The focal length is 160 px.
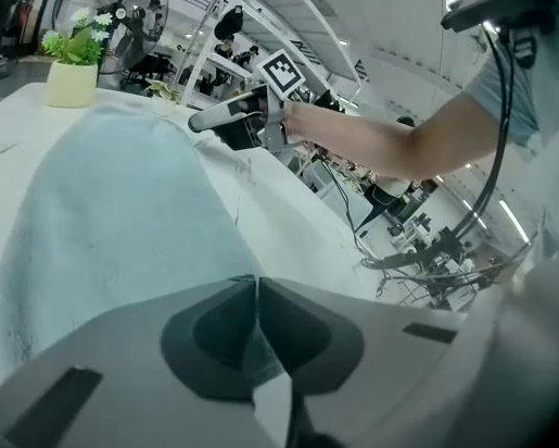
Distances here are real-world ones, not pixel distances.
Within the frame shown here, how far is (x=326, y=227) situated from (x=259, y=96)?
0.269 meters

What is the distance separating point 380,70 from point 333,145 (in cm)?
395.9

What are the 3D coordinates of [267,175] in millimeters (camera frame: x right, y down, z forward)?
(-26, -108, 354)

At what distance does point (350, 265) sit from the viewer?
0.285 meters

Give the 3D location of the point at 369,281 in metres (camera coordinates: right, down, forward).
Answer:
(0.168, 0.108, 0.291)

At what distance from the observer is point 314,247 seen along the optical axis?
10.13 inches

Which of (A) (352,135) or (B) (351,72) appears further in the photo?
(B) (351,72)

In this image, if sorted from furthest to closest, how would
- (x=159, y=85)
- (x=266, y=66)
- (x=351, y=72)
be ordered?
(x=351, y=72)
(x=159, y=85)
(x=266, y=66)

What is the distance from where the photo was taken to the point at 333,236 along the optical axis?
1.084 ft

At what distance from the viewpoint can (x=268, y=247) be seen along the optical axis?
196mm

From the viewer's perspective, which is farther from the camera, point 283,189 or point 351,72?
point 351,72

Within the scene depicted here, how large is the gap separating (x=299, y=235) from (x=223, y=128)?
8.84 inches

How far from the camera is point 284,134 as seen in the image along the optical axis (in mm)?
258

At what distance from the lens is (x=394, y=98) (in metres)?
2.991

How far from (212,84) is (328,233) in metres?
2.706

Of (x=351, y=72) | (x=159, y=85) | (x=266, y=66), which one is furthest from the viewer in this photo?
(x=351, y=72)

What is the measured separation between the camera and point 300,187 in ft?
1.402

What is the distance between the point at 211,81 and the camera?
1707 mm

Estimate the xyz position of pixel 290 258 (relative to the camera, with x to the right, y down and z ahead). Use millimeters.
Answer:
(14, 43, 206)

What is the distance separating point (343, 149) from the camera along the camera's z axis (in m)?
0.273

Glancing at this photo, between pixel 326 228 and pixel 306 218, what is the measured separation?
0.053 meters

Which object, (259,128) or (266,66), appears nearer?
(266,66)

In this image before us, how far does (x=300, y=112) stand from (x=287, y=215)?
18.8cm
